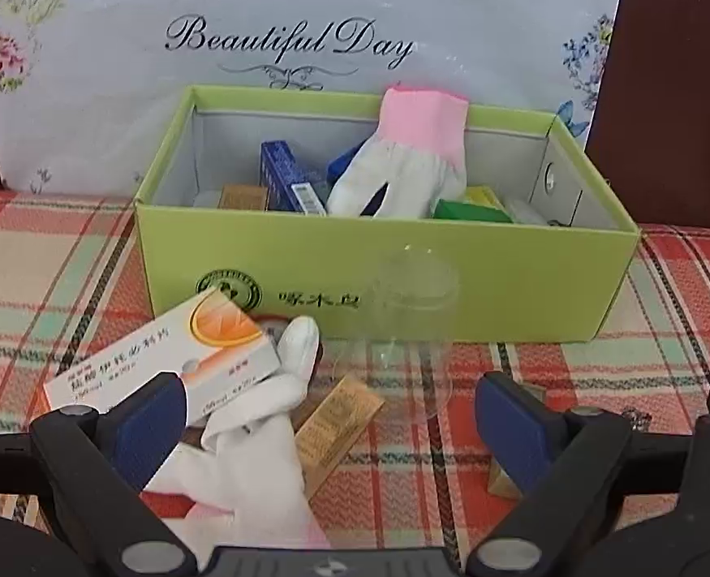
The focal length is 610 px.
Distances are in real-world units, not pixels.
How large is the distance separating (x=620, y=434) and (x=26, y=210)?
0.452m

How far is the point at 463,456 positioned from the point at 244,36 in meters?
0.303

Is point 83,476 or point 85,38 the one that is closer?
point 83,476

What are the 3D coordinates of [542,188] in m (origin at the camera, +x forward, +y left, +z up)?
(0.450, -0.147, 0.076)

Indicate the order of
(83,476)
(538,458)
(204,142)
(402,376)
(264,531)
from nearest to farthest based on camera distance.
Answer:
(83,476) → (538,458) → (264,531) → (402,376) → (204,142)

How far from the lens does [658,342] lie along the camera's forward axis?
15.12 inches

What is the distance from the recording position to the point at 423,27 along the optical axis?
0.391 m

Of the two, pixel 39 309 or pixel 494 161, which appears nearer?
pixel 39 309

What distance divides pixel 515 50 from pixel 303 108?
0.161 metres

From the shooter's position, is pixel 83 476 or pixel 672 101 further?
pixel 672 101

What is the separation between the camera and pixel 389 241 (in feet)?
1.010

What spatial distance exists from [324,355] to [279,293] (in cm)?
4.7

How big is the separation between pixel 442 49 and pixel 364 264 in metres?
0.186

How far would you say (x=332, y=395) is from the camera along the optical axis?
28.3 centimetres

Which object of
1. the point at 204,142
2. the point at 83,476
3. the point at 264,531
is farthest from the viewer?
the point at 204,142

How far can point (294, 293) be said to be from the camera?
330mm

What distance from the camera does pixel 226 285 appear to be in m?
0.323

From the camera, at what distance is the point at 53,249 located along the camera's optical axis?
15.23 inches

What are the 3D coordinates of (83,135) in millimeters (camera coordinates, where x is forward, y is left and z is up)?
(422, 210, 116)

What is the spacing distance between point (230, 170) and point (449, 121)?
0.169 m

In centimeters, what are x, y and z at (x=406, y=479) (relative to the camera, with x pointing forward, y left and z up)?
(29.1, -2.6, -9.6)

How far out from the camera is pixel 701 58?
0.412 m

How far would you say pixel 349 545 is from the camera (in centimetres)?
26.0
